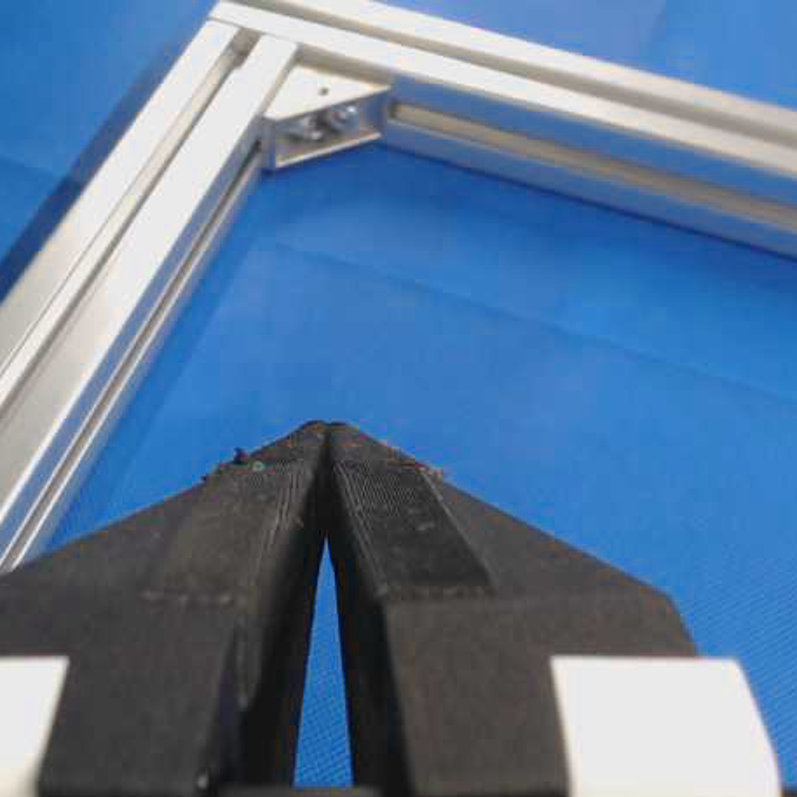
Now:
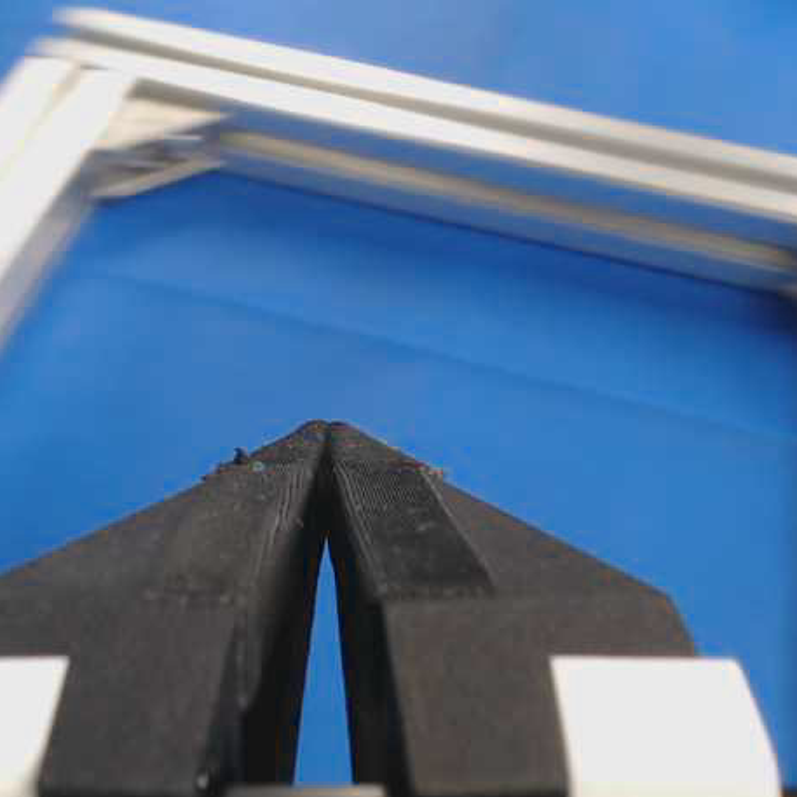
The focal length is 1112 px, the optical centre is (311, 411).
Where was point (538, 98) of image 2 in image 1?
[705, 79]
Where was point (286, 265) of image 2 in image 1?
[453, 245]
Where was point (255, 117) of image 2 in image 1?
[426, 91]
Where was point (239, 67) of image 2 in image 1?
[409, 38]
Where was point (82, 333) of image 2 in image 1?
[249, 308]
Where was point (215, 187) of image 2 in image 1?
[377, 161]
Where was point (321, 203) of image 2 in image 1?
[487, 181]
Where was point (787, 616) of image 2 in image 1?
out of view
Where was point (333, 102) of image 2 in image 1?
[509, 77]
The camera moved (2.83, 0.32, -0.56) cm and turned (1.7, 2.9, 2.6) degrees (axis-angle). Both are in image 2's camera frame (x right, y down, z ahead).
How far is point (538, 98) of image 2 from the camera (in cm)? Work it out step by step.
In image 1: (705, 79)
Lens distortion: small
Without the rotation = (705, 79) rotated by (-1.7, -2.9, -2.6) degrees = (625, 104)
Shift in x = 625 - 538 = 87 px
Pixels from centre = 625 - 311 = 314 px
Depth = (focal length × move right - pixels from centre × move ahead) / shift = (1112 × 2.83 - 314 × (-0.56)) / 87 = (3146.96 - (-175.84)) / 87 = 3322.8 / 87 = 38.2 cm
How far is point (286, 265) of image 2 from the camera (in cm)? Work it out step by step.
In image 1: (453, 245)
Lens distortion: small
Without the rotation = (453, 245) rotated by (-1.7, -2.9, -2.6) degrees = (389, 274)
Shift in x = 389 - 286 = 103 px
Pixels from centre = 389 - 311 = 78 px
Depth = (focal length × move right - pixels from centre × move ahead) / shift = (1112 × 2.83 - 78 × (-0.56)) / 103 = (3146.96 - (-43.68)) / 103 = 3190.64 / 103 = 31.0 cm
